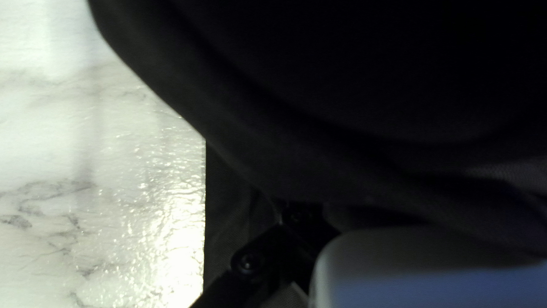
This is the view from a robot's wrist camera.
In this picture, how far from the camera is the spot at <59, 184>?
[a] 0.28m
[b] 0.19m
[b] 0.19m

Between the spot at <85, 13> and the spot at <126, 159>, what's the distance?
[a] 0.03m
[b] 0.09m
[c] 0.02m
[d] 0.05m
[b] 0.09m

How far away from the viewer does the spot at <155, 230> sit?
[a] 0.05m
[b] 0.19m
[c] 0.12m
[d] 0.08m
[b] 0.19m

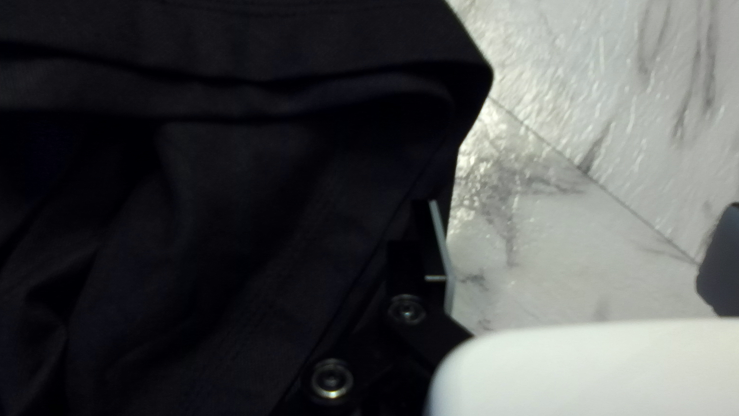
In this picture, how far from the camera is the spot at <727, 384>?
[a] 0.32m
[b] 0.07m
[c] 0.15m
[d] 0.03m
[b] 0.07m

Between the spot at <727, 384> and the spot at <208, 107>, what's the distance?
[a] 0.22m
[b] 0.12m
[b] 0.12m

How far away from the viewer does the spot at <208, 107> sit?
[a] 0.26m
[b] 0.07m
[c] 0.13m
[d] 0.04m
[c] 0.13m

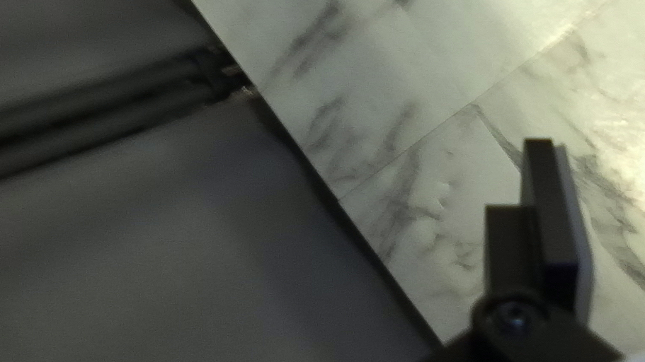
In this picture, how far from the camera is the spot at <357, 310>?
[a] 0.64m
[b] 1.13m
[a] 0.64m

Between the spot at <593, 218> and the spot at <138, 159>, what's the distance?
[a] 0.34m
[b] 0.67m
[a] 0.34m

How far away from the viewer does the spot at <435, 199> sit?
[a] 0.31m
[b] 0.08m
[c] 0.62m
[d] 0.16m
[c] 0.62m

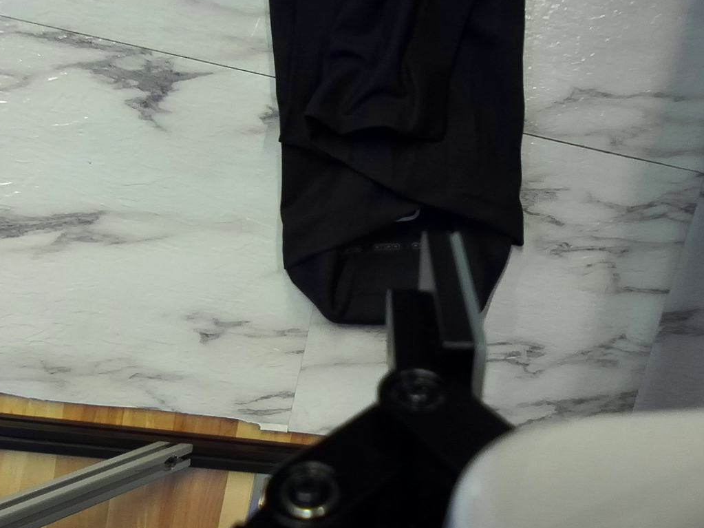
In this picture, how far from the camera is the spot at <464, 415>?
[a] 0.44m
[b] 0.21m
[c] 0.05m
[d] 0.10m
[d] 0.10m

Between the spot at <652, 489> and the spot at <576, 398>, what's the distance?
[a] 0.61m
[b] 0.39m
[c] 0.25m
[a] 0.61m

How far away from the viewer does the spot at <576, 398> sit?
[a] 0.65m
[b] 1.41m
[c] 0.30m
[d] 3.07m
[a] 0.65m

